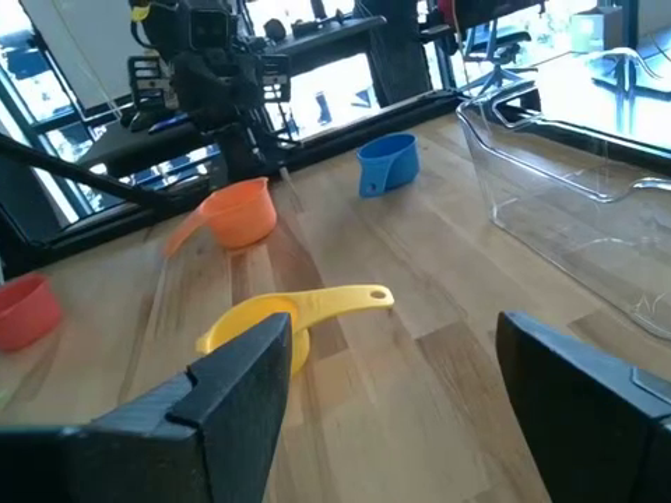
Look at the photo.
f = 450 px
What margin of depth does the spot at (11, 116) have over the spot at (144, 285) in centimeters?
Answer:
236.2 centimetres.
what is distance of the spot at (364, 48) to the camera
Use centimeters.
Answer:
108.8 centimetres.
How far does the camera sit from the spot at (168, 46) in centimeters?
Answer:
53.4 centimetres.
Which lies at the greater depth: the spot at (596, 185) or the spot at (178, 25)?
Answer:
The spot at (178, 25).
Please verify whether the lens is less than 10 centimetres from the spot at (232, 375).
Answer:
Yes.
